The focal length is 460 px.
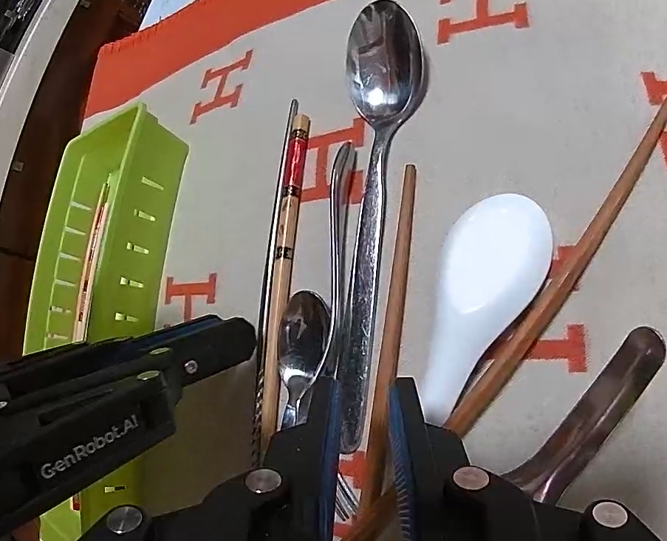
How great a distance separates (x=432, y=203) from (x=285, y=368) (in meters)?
0.093

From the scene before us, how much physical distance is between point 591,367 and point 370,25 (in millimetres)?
172

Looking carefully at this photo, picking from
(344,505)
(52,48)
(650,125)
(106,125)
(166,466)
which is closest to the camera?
(650,125)

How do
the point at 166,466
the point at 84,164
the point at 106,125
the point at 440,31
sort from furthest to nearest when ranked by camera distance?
the point at 84,164
the point at 106,125
the point at 166,466
the point at 440,31

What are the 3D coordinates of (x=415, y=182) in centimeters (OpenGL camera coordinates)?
(3.4, 3.7, -18.5)

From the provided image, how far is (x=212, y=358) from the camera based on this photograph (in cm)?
16.8

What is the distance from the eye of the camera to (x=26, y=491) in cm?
7.9

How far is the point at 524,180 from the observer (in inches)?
6.31

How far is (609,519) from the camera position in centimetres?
5.9

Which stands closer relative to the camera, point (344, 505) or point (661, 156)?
point (661, 156)

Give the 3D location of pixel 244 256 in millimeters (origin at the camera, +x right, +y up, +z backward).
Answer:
(-46, 7, -230)

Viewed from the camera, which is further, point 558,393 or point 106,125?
point 106,125

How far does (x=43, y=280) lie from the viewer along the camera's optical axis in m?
0.291

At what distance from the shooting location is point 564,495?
0.127 metres

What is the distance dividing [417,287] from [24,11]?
2.361 feet

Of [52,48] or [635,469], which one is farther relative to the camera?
[52,48]

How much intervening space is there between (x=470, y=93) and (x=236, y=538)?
185 millimetres

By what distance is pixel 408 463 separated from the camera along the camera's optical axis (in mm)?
85

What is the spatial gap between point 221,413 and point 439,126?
171mm

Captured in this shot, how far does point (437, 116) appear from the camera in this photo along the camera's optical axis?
7.35 inches

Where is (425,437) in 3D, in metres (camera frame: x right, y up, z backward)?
(0.020, -0.036, -0.093)

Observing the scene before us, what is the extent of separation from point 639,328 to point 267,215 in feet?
0.576

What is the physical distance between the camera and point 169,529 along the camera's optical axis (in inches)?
2.75
